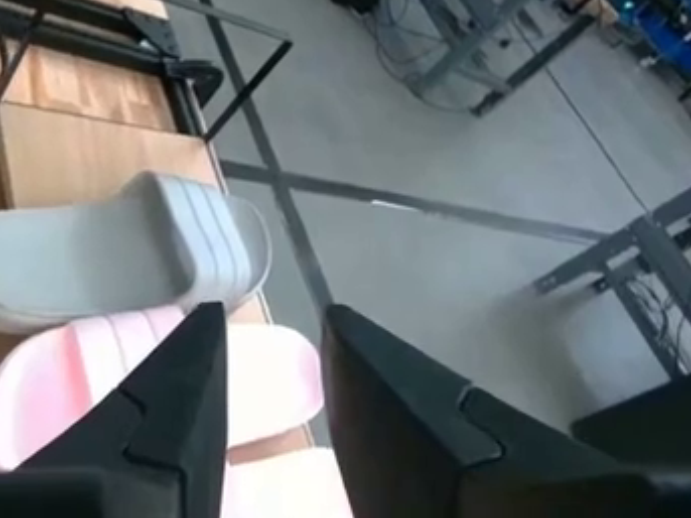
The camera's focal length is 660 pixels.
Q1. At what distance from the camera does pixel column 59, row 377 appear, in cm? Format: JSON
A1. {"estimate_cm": 34.9}

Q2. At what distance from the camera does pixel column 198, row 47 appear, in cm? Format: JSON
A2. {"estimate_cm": 240.4}

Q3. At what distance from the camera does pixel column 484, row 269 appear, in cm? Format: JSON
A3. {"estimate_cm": 287.2}

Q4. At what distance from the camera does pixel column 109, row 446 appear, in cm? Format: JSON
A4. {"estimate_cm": 6.1}

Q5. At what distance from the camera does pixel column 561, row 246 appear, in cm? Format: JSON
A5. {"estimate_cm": 350.6}

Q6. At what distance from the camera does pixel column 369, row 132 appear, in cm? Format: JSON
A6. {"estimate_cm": 287.7}

